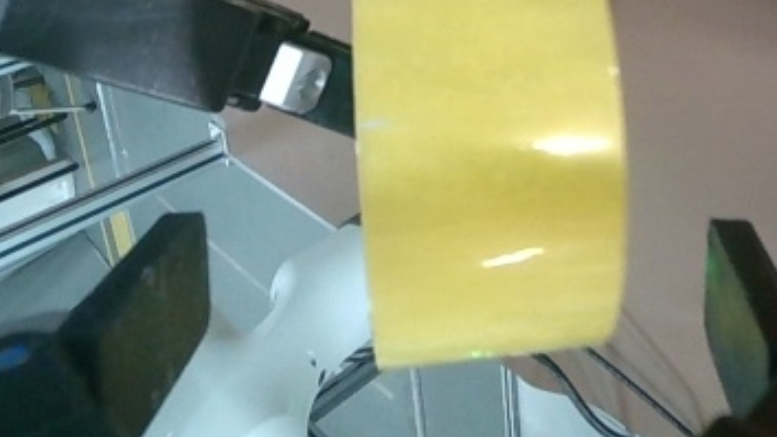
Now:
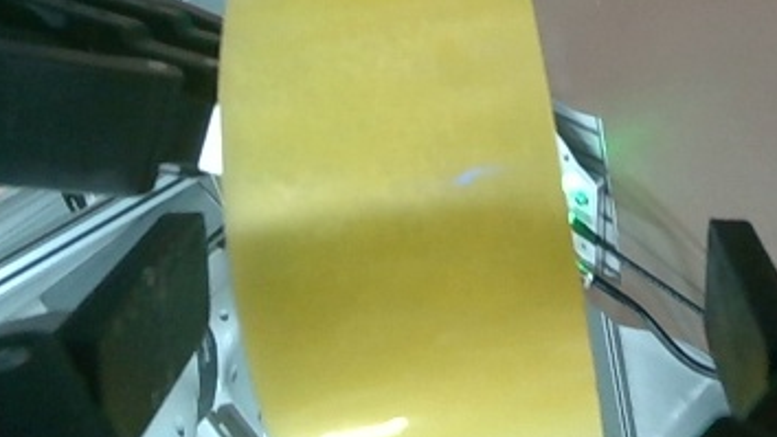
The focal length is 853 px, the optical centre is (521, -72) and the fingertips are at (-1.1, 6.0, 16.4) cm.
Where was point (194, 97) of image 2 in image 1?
[263, 34]
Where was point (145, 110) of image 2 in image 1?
[230, 39]
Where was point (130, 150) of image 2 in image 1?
[213, 72]
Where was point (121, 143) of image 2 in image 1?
[208, 64]
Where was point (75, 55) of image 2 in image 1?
out of view
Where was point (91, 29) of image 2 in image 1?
out of view
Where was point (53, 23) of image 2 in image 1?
out of view
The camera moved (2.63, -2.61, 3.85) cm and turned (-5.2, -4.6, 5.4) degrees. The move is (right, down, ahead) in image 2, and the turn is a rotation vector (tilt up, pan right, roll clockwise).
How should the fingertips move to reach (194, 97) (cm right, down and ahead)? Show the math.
Same point in image 1: (263, 34)
Lens distortion: small
Without the rotation = (263, 34) rotated by (5.2, 4.6, -5.4) degrees = (345, -25)
Parallax in x = 345 - 194 = 151 px
Pixels from centre = 345 - 521 = -176 px
Depth = (focal length * move right - pixels from centre * move ahead) / parallax = (853 * 2.63 - (-176) * 3.85) / 151 = (2243.39 - (-677.6)) / 151 = 2920.99 / 151 = 19.3 cm
Right of the camera = (x - centre x) * depth / focal length = (194 - 521) * 19.3 / 853 = -7.4 cm
Down from the camera = (y - centre y) * depth / focal length = (97 - (-72)) * 19.3 / 853 = 3.8 cm
Offset = (right, down, depth) - fingertips = (-7.4, 3.8, 19.3) - (-1.1, 6.0, 16.4) = (-6.3, -2.2, 2.9) cm
Would the fingertips close on that exact spot? no
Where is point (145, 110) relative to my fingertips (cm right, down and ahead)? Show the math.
Same point in image 1: (230, 39)
Lens distortion: small
Without the rotation = (230, 39) rotated by (5.2, 4.6, -5.4) degrees = (314, -18)
Parallax in x = 314 - 145 = 169 px
Pixels from centre = 314 - 521 = -207 px
Depth = (focal length * move right - pixels from centre * move ahead) / parallax = (853 * 2.63 - (-207) * 3.85) / 169 = (2243.39 - (-796.95)) / 169 = 3040.34 / 169 = 18.0 cm
Right of the camera = (x - centre x) * depth / focal length = (145 - 521) * 18.0 / 853 = -7.9 cm
Down from the camera = (y - centre y) * depth / focal length = (110 - (-72)) * 18.0 / 853 = 3.8 cm
Offset = (right, down, depth) - fingertips = (-7.9, 3.8, 18.0) - (-1.1, 6.0, 16.4) = (-6.8, -2.2, 1.6) cm
Would the fingertips close on that exact spot? no
